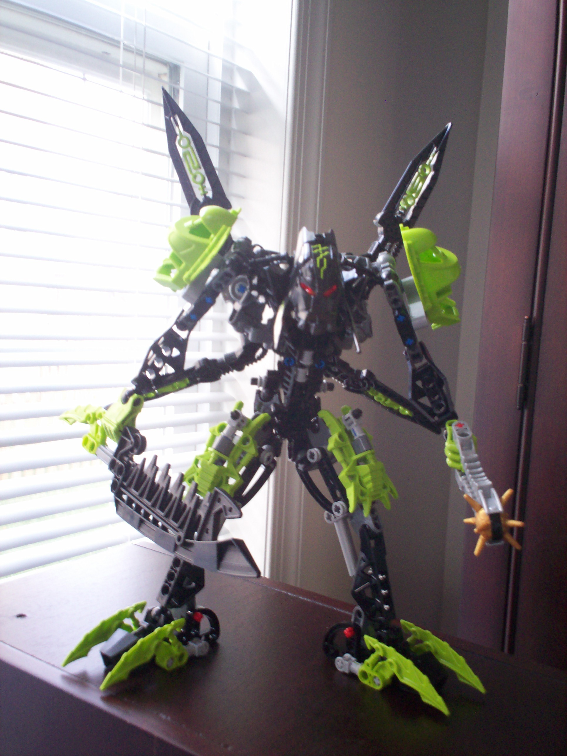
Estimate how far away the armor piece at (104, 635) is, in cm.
40.9
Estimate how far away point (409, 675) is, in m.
0.372
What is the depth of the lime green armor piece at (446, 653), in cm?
40.2
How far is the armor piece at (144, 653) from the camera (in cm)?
38.7
